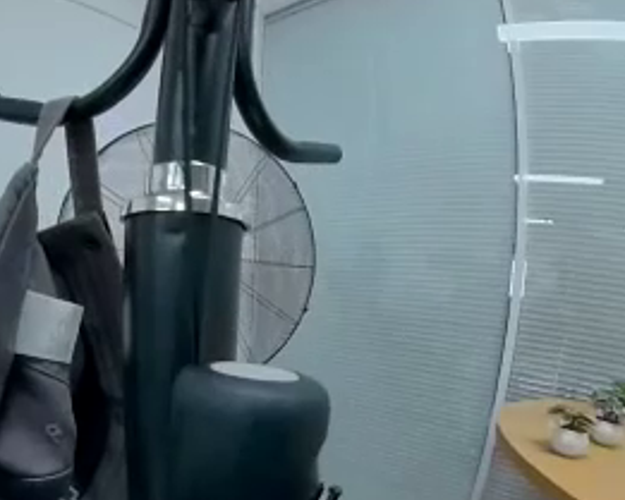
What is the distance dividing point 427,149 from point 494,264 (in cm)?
47.0

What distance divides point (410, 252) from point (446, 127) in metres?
0.47

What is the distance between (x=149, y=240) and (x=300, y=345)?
1.43m

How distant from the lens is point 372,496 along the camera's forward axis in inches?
48.31

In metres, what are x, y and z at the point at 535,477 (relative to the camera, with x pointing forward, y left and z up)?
(0.406, -0.330, -0.287)

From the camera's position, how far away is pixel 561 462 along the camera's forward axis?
0.43 m

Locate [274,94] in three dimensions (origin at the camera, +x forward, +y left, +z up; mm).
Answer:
(1750, 161, 735)

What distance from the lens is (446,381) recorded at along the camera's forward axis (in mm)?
1192

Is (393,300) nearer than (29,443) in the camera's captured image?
No

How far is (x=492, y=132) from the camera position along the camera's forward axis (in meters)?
1.26

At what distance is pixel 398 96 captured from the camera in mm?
1453

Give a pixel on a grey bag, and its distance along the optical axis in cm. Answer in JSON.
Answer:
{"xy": [17, 386], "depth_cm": 12.1}

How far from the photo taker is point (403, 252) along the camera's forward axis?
135.0cm

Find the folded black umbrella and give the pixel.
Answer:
(247,458)

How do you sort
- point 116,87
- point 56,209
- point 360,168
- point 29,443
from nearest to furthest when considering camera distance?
point 29,443 → point 116,87 → point 56,209 → point 360,168

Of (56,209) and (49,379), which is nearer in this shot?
(49,379)

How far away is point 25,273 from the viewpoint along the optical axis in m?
0.13

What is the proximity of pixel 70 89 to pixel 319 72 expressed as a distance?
1.01 m

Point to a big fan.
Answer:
(281, 242)

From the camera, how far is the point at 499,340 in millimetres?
1136
